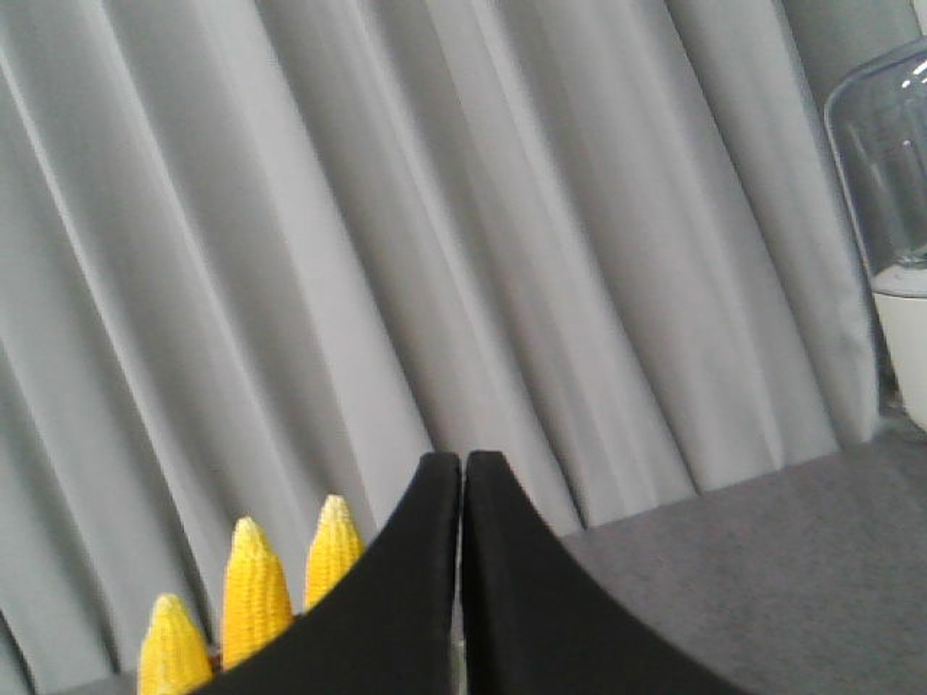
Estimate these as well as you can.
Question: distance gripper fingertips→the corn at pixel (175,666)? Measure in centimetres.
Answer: 42.7

